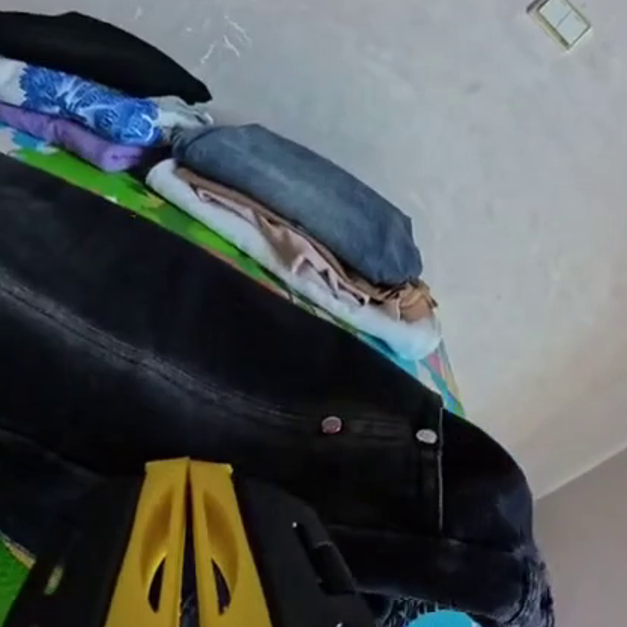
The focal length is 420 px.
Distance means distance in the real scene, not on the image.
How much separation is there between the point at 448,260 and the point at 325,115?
0.492 metres

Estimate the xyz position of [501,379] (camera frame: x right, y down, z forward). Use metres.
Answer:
(0.647, 0.182, 1.412)

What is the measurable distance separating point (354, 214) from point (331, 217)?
7.6 centimetres

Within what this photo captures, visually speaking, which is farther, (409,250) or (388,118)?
(388,118)

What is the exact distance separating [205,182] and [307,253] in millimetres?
201

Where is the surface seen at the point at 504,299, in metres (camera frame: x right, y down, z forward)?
(0.568, -0.070, 1.258)

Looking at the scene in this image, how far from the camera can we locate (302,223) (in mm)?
696

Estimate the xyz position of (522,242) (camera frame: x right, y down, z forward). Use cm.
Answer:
(57.9, -22.4, 116.4)

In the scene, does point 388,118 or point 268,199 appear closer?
point 268,199

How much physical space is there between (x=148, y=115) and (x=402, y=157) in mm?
642

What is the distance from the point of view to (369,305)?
0.729 m

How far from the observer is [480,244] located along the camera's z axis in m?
1.174

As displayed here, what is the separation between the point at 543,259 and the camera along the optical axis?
1185mm

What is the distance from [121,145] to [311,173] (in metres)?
0.354

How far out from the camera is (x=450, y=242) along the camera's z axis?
1.175 metres

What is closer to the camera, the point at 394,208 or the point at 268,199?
the point at 268,199

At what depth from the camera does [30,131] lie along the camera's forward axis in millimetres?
611

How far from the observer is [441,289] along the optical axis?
1248 mm

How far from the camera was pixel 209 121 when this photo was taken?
2.934 feet

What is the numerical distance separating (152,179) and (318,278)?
314 mm

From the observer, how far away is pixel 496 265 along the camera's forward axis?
1204mm
